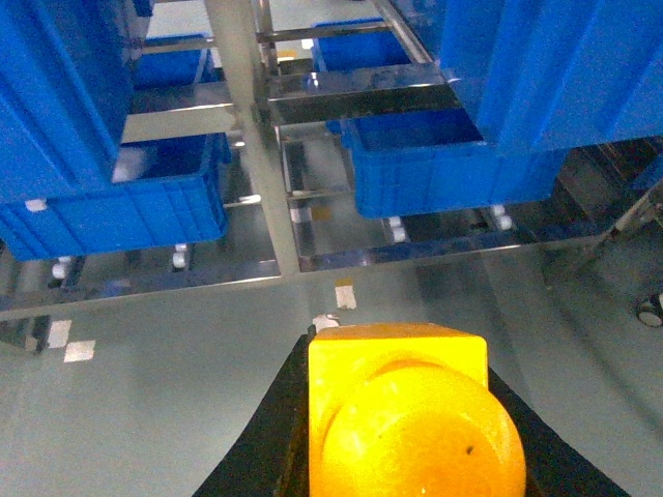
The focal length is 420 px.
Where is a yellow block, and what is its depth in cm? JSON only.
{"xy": [406, 419], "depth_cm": 6.1}
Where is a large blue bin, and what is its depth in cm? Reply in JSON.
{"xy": [67, 52], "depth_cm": 28.6}
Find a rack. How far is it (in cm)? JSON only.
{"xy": [284, 232], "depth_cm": 68.1}
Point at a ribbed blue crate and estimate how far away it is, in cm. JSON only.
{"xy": [169, 207], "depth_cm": 77.6}
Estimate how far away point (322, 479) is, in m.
0.066
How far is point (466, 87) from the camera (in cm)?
38.0
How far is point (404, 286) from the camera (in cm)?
107.2
